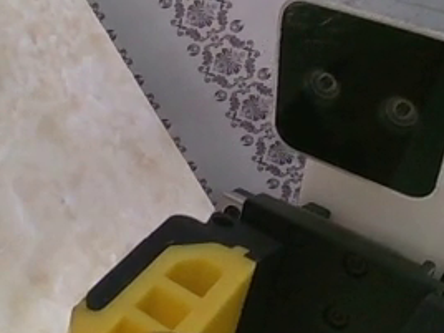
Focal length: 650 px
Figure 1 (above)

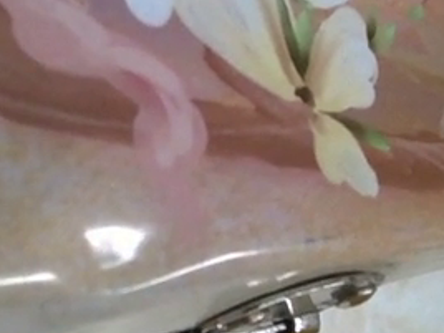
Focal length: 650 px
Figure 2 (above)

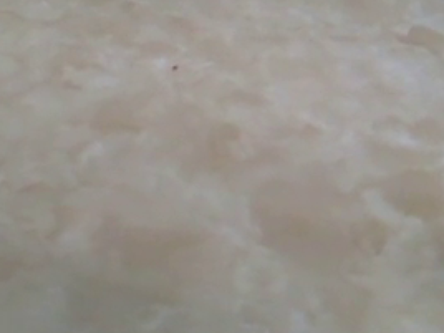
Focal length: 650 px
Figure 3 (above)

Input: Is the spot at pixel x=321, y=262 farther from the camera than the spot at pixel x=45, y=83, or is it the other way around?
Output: spot at pixel x=45, y=83
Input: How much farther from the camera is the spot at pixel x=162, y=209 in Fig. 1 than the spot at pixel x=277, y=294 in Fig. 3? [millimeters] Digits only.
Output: 308
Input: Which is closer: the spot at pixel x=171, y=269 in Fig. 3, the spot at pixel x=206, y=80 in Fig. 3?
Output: spot at pixel x=171, y=269 in Fig. 3
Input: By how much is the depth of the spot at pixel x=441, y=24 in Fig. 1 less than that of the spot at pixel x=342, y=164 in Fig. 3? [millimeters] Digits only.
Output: 242
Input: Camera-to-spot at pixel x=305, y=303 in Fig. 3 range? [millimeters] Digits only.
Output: 311
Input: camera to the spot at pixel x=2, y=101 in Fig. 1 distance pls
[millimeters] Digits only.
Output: 482
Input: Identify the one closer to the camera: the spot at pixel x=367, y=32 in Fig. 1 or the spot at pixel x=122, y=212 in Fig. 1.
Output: spot at pixel x=367, y=32 in Fig. 1
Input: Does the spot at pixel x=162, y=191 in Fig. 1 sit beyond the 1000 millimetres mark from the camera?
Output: No
